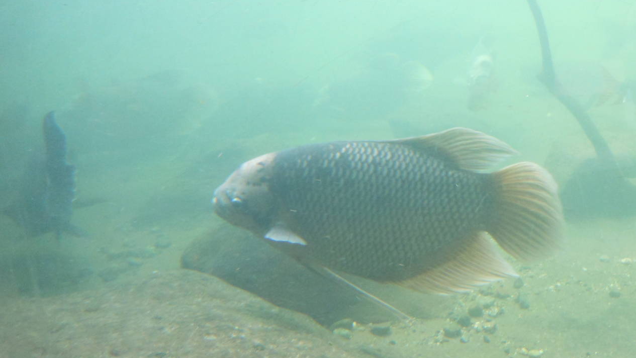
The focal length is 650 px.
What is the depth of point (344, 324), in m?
1.378
